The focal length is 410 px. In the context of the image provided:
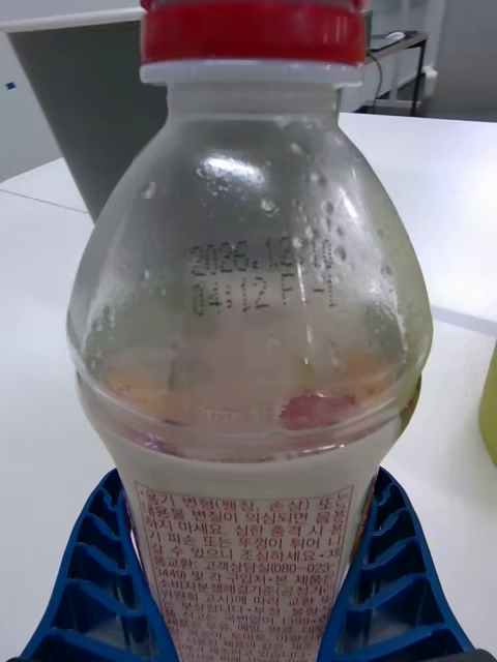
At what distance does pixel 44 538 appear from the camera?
0.226m

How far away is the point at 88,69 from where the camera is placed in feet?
0.582

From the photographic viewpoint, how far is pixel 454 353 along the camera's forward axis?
317mm

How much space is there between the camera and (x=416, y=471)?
244 mm

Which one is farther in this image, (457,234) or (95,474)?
(457,234)

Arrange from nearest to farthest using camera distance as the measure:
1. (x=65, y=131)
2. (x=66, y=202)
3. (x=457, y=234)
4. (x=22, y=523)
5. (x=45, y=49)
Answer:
(x=45, y=49)
(x=65, y=131)
(x=22, y=523)
(x=457, y=234)
(x=66, y=202)

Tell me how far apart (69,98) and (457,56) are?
2489 millimetres

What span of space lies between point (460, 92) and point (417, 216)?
81.78 inches

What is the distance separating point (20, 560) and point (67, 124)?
9.13 inches

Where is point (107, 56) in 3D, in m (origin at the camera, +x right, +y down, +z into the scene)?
(-0.058, -0.119, 0.171)

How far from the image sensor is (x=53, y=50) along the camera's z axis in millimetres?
176

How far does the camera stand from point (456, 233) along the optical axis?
1.507 ft

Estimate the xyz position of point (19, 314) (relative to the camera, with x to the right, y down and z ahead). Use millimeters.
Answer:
(-226, -19, 405)

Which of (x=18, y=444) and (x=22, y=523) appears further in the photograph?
(x=18, y=444)

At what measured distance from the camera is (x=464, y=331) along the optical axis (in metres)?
0.335

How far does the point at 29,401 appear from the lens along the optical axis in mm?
312

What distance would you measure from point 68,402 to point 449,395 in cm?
28.0

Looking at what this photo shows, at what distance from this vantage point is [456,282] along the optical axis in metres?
0.387

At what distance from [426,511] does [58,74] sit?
0.951ft

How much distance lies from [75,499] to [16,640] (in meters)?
0.072

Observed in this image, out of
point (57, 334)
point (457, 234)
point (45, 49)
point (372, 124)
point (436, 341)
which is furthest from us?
point (372, 124)

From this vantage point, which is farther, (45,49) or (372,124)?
(372,124)

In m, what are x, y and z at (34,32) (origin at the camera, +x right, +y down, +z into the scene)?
(-0.091, -0.131, 0.175)
